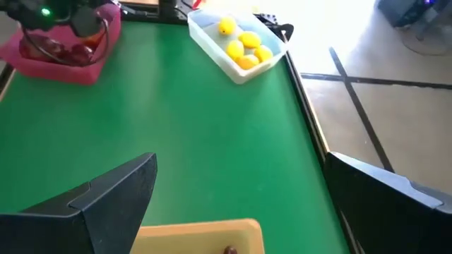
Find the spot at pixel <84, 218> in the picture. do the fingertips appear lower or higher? higher
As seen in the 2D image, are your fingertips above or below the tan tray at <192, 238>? above
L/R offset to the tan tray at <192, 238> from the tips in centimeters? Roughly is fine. left by 7
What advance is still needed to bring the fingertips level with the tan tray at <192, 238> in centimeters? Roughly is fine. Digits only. 22
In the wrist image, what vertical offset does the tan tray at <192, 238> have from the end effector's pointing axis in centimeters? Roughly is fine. down by 28
